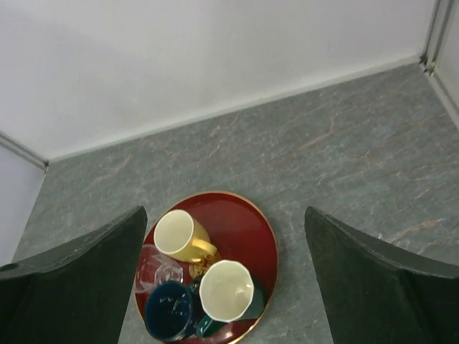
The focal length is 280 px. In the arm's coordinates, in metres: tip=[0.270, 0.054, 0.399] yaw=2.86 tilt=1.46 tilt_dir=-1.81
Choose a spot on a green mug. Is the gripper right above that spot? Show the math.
Green mug: pixel (232, 295)
Going straight down, the gripper lands at: (313, 307)
Error right in the image ≈ -0.099 m
Error up in the image ≈ 0.009 m
Image right, in the arm's axes = (cos(yaw), sin(yaw)) = (cos(2.86), sin(2.86)) = (-0.961, 0.278)
Image up, in the arm's axes = (-sin(yaw), cos(yaw)) = (-0.278, -0.961)
Move = error right · image right + error up · image up = -0.099 · (-0.961, 0.278) + 0.009 · (-0.278, -0.961) = (0.093, -0.036) m
Goal = tip + move = (0.270, 0.054) + (0.093, -0.036) = (0.363, 0.018) m
Length of the move = √(0.093² + (-0.036)²) = 0.100 m
Lined up (within 0.02 m)? 0.100 ≥ 0.02, so no
